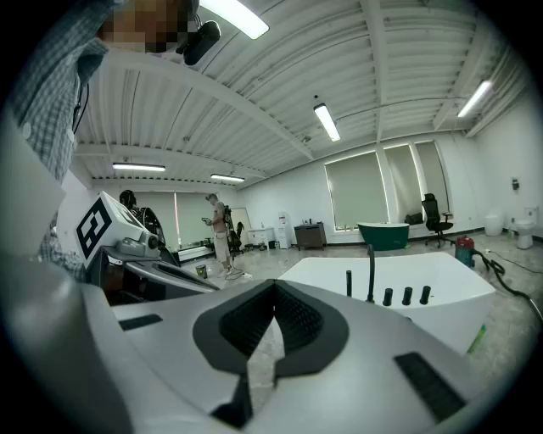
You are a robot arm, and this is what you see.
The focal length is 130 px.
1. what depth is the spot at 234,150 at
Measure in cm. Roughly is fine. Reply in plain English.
The estimated depth of the spot at 234,150 from the camera is 294 cm.
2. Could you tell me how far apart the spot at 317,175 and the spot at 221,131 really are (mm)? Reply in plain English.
Between the spot at 317,175 and the spot at 221,131, the distance is 3052 mm.
